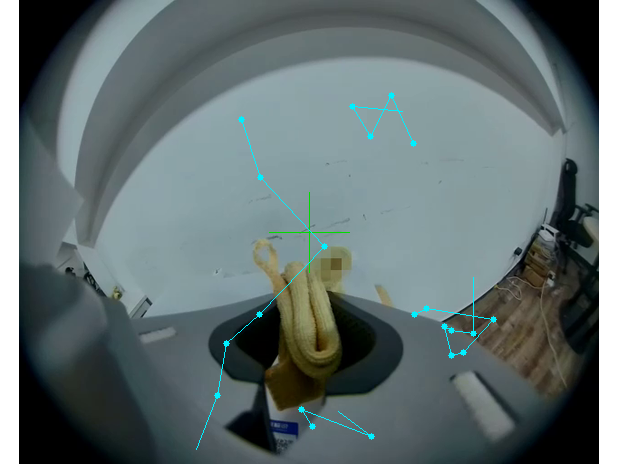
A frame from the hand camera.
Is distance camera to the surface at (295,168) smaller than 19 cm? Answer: No
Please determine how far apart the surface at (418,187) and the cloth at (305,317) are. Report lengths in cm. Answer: 35.8
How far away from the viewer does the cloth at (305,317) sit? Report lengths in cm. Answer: 7.7
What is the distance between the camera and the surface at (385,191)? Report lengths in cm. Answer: 27.7
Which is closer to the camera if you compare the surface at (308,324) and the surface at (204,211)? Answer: surface at (308,324)
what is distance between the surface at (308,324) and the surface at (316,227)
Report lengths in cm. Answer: 25.0
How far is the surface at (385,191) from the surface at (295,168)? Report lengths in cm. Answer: 20.1
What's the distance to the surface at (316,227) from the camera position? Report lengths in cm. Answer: 31.6
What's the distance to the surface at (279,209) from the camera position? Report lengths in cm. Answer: 29.9
